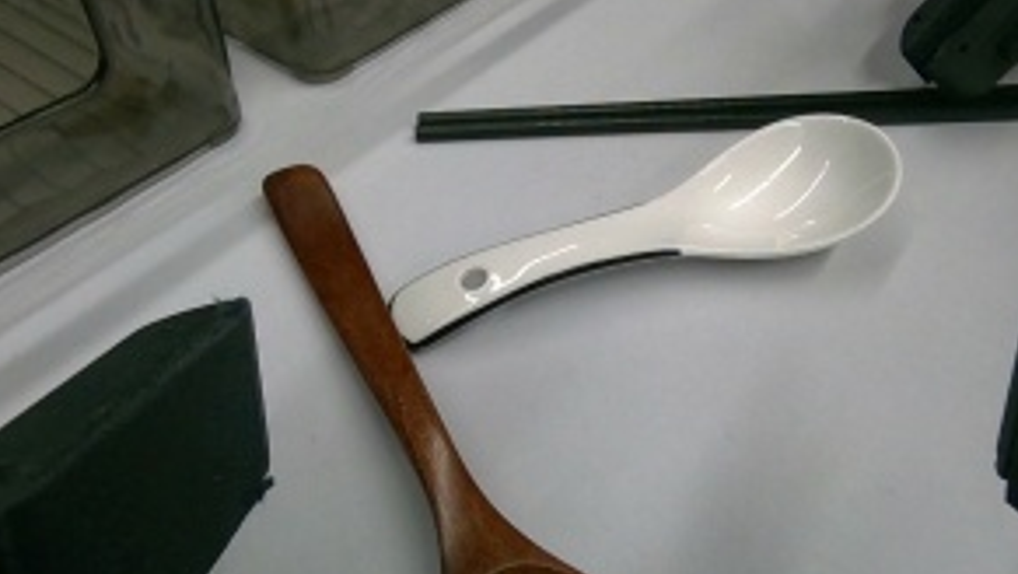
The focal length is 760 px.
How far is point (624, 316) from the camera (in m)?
0.18
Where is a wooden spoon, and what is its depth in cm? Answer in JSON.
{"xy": [400, 400], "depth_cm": 14.9}
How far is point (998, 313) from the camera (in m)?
0.20
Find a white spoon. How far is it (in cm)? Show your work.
Position in the image: (697, 215)
Endpoints: (393, 321), (898, 153)
Apparent size = √((898 - 393)² + (321 - 153)²) = 532 px
Physical size ≈ 13.4 cm
Distance = focal length × physical size / apparent size = 760 × 13.4 / 532 = 19.1 cm
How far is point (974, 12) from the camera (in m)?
0.24
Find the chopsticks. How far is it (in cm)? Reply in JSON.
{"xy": [662, 117], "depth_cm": 23.4}
